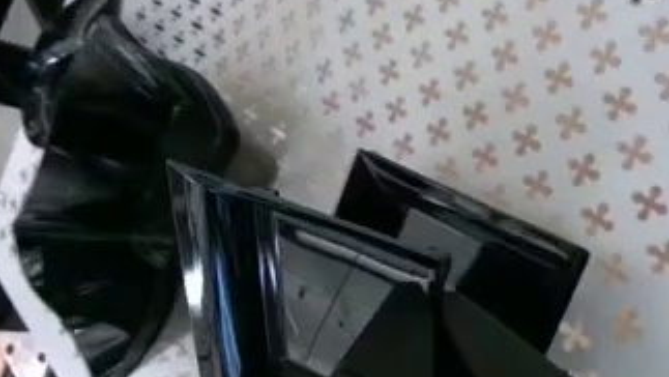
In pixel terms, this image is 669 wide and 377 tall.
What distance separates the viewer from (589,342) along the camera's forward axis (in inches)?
5.37

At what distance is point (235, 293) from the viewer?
132 mm

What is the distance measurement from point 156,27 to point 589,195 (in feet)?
0.627

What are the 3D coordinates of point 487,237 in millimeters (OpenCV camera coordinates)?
(34, 11, 146)

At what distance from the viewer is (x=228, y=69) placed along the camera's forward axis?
0.235 meters

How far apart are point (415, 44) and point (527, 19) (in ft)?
0.108

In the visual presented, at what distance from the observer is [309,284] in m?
0.127

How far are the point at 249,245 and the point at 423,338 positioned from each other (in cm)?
5.6

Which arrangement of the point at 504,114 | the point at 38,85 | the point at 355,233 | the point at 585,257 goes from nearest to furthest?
the point at 355,233
the point at 585,257
the point at 504,114
the point at 38,85

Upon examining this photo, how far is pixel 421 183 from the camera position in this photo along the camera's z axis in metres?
0.162

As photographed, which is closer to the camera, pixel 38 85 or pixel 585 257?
pixel 585 257

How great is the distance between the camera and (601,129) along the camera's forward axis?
0.465 feet

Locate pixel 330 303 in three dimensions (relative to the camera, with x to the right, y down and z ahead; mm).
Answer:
(-1, 21, 125)

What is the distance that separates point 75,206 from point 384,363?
0.187 metres

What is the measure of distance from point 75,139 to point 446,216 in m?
0.139

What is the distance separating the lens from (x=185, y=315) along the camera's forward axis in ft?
0.622

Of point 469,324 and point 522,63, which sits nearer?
point 469,324

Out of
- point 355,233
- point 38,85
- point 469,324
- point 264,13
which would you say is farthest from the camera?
point 38,85

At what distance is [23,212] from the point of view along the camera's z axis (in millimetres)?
234

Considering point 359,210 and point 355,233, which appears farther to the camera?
point 359,210

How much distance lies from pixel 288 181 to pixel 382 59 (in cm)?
4.7

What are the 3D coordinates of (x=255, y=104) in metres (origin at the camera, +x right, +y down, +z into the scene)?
(-0.025, -0.027, 0.222)

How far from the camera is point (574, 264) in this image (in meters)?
0.137
